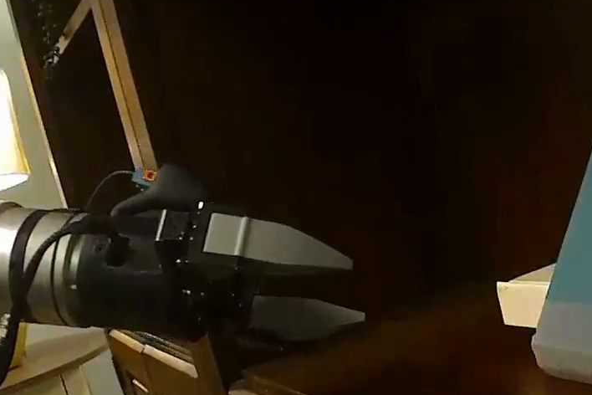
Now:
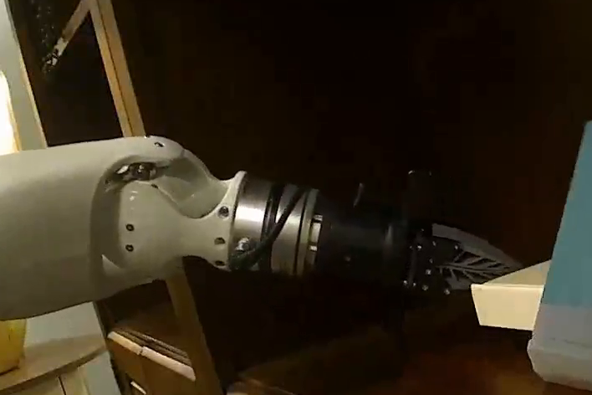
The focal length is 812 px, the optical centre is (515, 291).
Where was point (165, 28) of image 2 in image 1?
[167, 26]
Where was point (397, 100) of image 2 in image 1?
[399, 97]
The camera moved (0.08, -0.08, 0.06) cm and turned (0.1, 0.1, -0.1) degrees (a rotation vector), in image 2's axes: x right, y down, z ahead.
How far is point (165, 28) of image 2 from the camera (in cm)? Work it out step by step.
In image 1: (167, 26)
Lens distortion: too large to triangulate
Depth by eye ≈ 72.0 cm
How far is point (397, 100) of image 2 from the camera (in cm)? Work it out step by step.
In image 1: (399, 97)
Lens distortion: small
Without the rotation = (399, 97) rotated by (-0.1, -0.1, 0.1) degrees = (398, 98)
Parallax in y = 98 − 100 = -2 px, too small to triangulate
Depth by eye ≈ 87.4 cm
